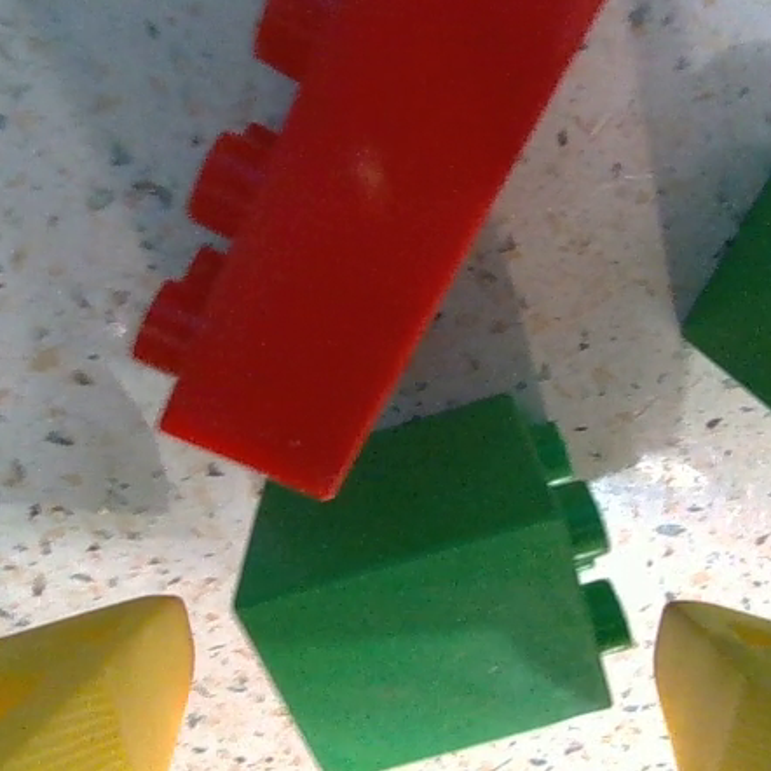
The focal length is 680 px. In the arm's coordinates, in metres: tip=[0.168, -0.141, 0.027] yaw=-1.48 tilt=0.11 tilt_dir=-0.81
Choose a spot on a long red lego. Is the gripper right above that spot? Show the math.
Long red lego: at (377, 197)
Spot straight below the gripper: (420, 635)
Gap right in the image ≈ -0.005 m
Gap up in the image ≈ 0.060 m
Image right, in the arm's axes = (cos(yaw), sin(yaw)) = (cos(-1.48), sin(-1.48)) = (0.091, -0.996)
Image up, in the arm's axes = (-sin(yaw), cos(yaw)) = (0.996, 0.091)
Move = gap right × image right + gap up × image up = -0.005 × (0.091, -0.996) + 0.060 × (0.996, 0.091) = (0.059, 0.010) m
Target = tip + move = (0.168, -0.141) + (0.059, 0.010) = (0.227, -0.131) m
Distance to move = √(0.059² + 0.010²) = 0.060 m
Lined up (within 0.02 m)? 0.060 ≥ 0.02, so no
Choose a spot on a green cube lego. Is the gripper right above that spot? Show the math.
Green cube lego: at (423, 606)
Spot straight below the gripper: (420, 635)
Gap right in the image ≈ -0.001 m
Gap up in the image ≈ 0.013 m
Image right, in the arm's axes = (cos(yaw), sin(yaw)) = (cos(-1.48), sin(-1.48)) = (0.091, -0.996)
Image up, in the arm's axes = (-sin(yaw), cos(yaw)) = (0.996, 0.091)
Move = gap right × image right + gap up × image up = -0.001 × (0.091, -0.996) + 0.013 × (0.996, 0.091) = (0.013, 0.002) m
Target = tip + move = (0.168, -0.141) + (0.013, 0.002) = (0.181, -0.139) m
Distance to move = √(0.013² + 0.002²) = 0.013 m
Lined up (within 0.02 m)? 0.013 < 0.02, so yes
